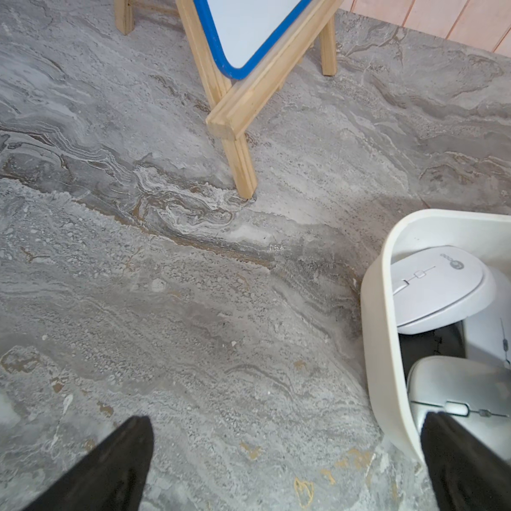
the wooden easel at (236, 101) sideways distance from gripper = left 3.1 cm
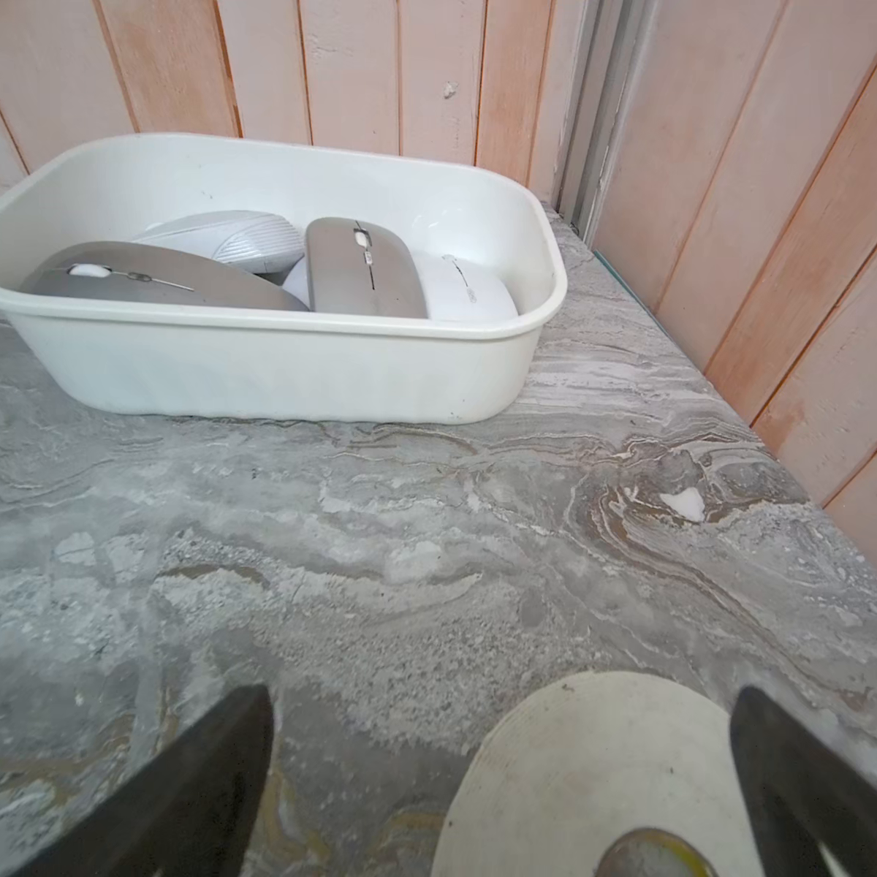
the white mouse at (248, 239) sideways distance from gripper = left 14.0 cm
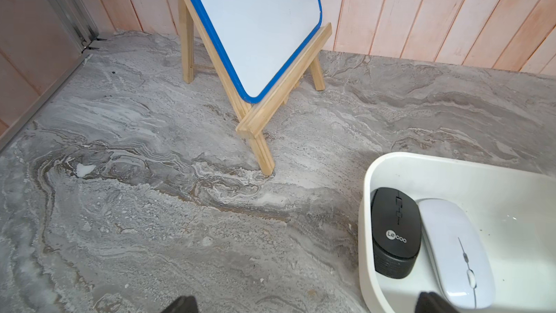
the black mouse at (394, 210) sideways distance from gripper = right 9.5 cm
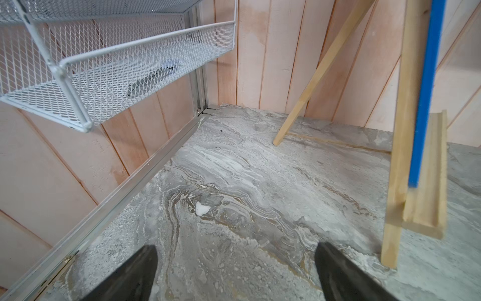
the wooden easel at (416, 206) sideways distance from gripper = right 14.7 cm
